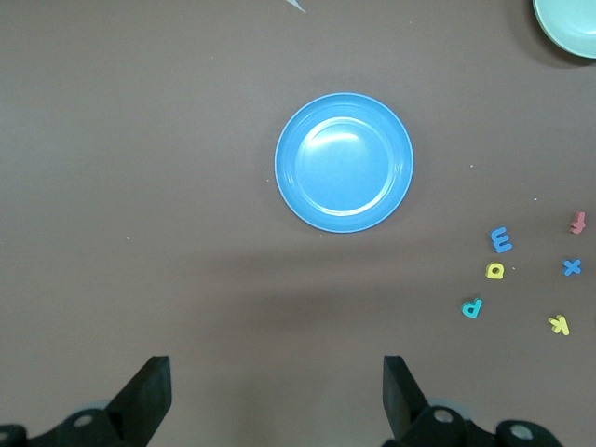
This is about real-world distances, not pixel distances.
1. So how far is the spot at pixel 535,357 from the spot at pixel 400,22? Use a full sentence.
The spot at pixel 535,357 and the spot at pixel 400,22 are 55.9 centimeters apart.
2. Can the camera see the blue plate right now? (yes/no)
yes
